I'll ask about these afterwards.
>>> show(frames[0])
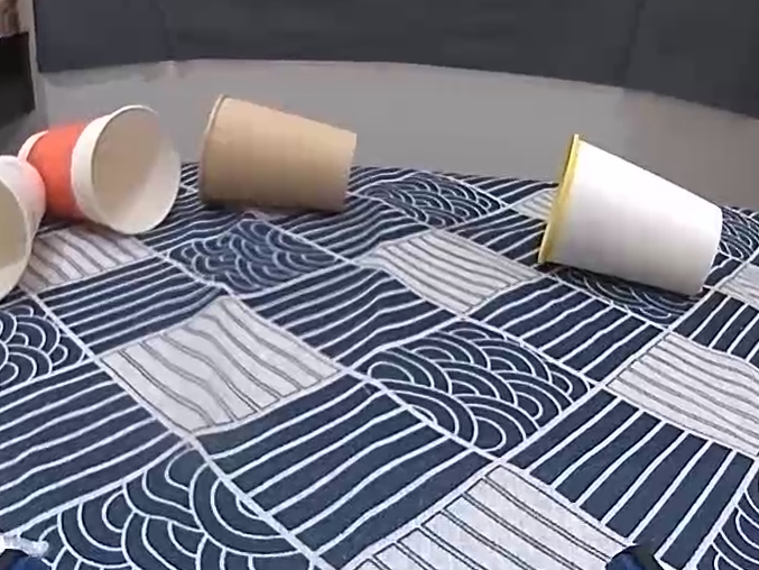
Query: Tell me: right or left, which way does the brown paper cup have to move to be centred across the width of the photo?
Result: right
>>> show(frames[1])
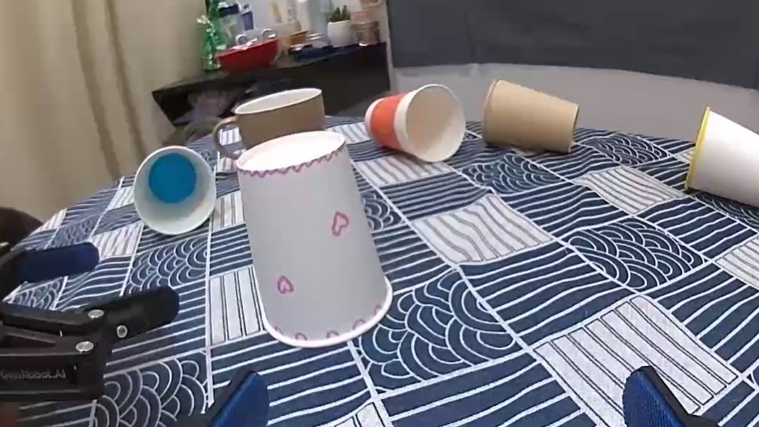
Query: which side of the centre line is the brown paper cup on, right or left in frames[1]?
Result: right
